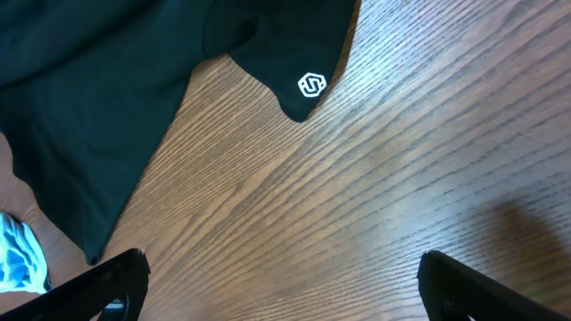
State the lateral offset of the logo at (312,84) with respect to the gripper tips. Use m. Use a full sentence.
With respect to the gripper tips, the lateral displacement of the logo at (312,84) is 0.019 m to the right.
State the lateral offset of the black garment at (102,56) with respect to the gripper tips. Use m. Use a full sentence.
With respect to the gripper tips, the lateral displacement of the black garment at (102,56) is 0.188 m to the left.
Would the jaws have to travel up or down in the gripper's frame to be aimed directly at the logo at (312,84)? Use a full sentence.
To aim directly at the logo at (312,84), the end effector must shift, in its own frame, up.
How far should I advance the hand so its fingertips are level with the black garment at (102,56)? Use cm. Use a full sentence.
Along the gripper's pointing direction, the black garment at (102,56) lies ahead of the fingertips by 24.0 cm.
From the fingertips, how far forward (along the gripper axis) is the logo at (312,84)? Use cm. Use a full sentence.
Along the tool axis, the logo at (312,84) sits beyond the tool tip by 12.5 cm.
